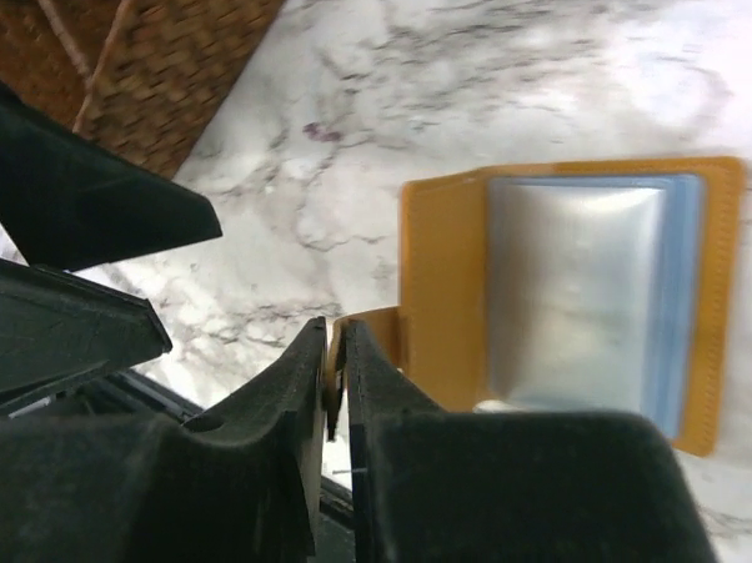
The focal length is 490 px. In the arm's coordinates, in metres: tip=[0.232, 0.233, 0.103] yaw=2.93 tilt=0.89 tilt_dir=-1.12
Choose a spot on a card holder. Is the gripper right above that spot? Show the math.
Card holder: at (440, 326)
Where the gripper would land: (382, 311)
Offset right in the picture: about 0.010 m
Offset up in the picture: about -0.010 m
Picture right, in the arm's axes = (cos(yaw), sin(yaw)) = (cos(2.93), sin(2.93)) = (-0.978, 0.210)
Picture up, in the arm's axes = (-sin(yaw), cos(yaw)) = (-0.210, -0.978)
Move = offset right * picture right + offset up * picture up = 0.010 * (-0.978, 0.210) + (-0.010) * (-0.210, -0.978) = (-0.008, 0.012) m
Goal = tip + move = (0.232, 0.233) + (-0.008, 0.012) = (0.224, 0.245) m
Length of the move = sqrt((-0.008)^2 + 0.012^2) = 0.014 m
Lined up (within 0.02 m)? 0.014 < 0.02, so yes
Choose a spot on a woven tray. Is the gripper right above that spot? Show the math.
Woven tray: at (156, 39)
Where the gripper would land: (382, 311)
Offset right in the picture: about -0.116 m
Offset up in the picture: about 0.105 m
Picture right, in the arm's axes = (cos(yaw), sin(yaw)) = (cos(2.93), sin(2.93)) = (-0.978, 0.210)
Picture up, in the arm's axes = (-sin(yaw), cos(yaw)) = (-0.210, -0.978)
Move = offset right * picture right + offset up * picture up = -0.116 * (-0.978, 0.210) + 0.105 * (-0.210, -0.978) = (0.091, -0.127) m
Goal = tip + move = (0.232, 0.233) + (0.091, -0.127) = (0.323, 0.106) m
Length of the move = sqrt(0.091^2 + (-0.127)^2) = 0.156 m
Lined up (within 0.02 m)? 0.156 >= 0.02, so no
